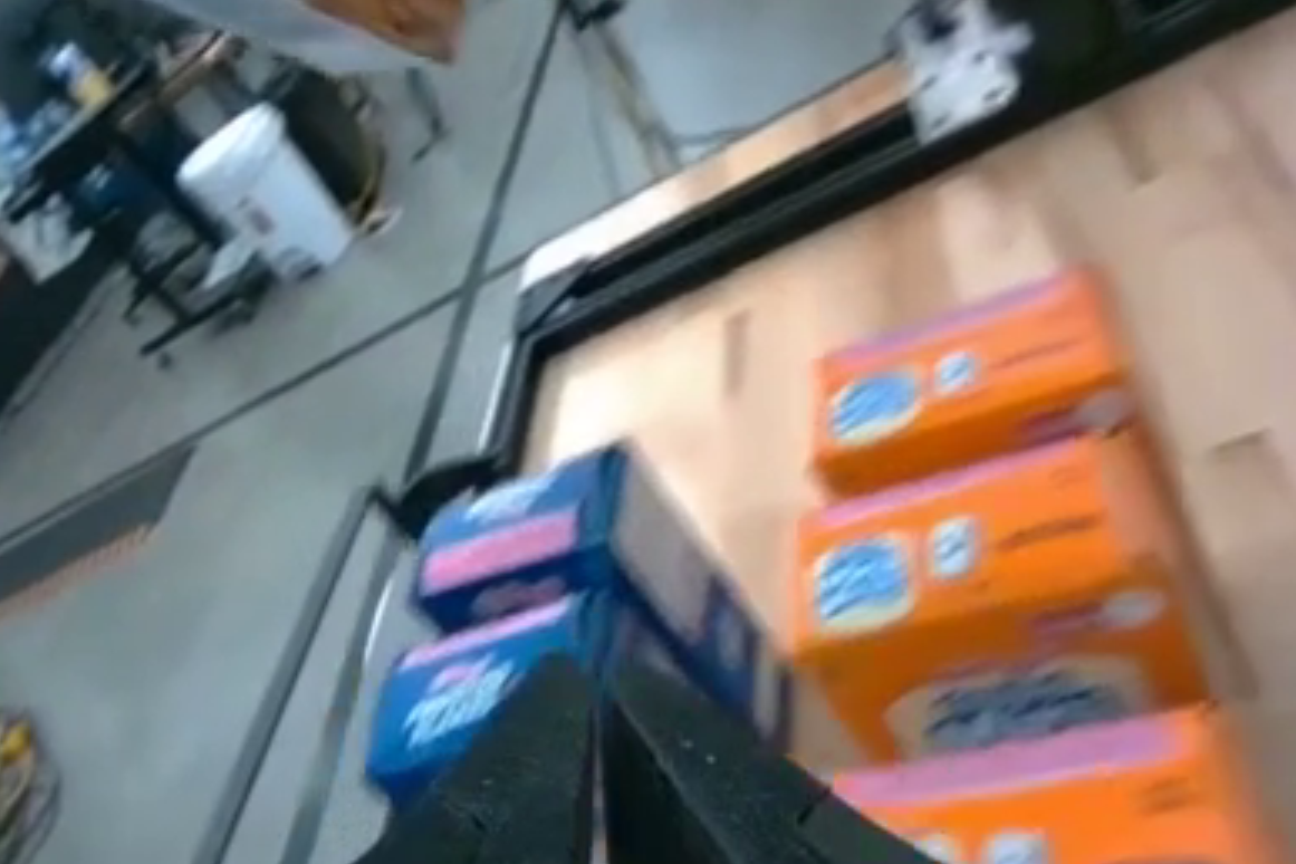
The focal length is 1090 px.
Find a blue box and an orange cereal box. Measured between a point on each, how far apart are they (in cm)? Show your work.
Blue box: at (570, 530), depth ≈ 30.5 cm
Orange cereal box: at (989, 587), depth ≈ 20.6 cm
Offset across the image ≈ 7.4 cm
Depth offset = 30.5 - 20.6 = 9.9 cm
Total distance = √(offset across the image² + depth offset²) = √(7.4² + 9.9²) = 12.4 cm
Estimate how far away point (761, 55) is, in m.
3.09
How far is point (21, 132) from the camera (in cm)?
393.3
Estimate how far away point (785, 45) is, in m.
3.03
